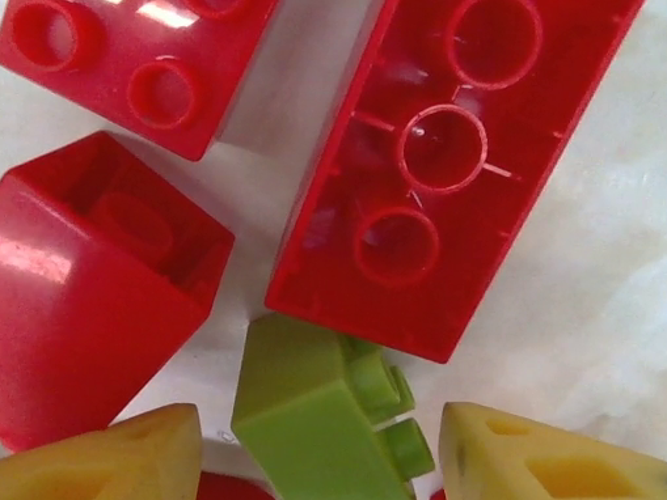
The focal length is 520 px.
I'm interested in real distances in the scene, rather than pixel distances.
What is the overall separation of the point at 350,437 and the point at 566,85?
6.1 cm

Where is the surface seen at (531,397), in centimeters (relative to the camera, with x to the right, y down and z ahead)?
(4.4, 3.3, 11.8)

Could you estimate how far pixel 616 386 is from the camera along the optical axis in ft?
0.387

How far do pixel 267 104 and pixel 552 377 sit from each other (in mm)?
85

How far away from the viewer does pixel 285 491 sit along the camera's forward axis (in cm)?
8.5

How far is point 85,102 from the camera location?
0.225 ft

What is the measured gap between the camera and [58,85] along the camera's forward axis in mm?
68

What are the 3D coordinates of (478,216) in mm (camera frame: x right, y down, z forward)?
(22, -5, 79)

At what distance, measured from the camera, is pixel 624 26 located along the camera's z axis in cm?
6.9

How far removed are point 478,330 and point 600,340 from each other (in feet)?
0.090

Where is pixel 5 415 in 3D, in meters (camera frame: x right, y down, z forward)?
(-0.050, 0.025, 0.077)

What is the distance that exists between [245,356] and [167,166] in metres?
0.038

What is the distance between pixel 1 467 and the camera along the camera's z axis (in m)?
0.066

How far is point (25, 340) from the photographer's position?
0.073 meters

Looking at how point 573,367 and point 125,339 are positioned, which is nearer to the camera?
point 125,339

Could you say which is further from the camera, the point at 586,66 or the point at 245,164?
the point at 245,164

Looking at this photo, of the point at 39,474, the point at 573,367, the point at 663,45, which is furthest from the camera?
the point at 573,367

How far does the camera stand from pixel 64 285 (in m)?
0.071

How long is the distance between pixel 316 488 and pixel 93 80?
7.1 centimetres

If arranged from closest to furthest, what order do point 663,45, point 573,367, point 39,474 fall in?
point 39,474 → point 663,45 → point 573,367

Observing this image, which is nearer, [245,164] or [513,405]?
[245,164]

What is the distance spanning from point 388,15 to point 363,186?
2.4 cm

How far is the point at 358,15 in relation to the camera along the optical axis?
86mm
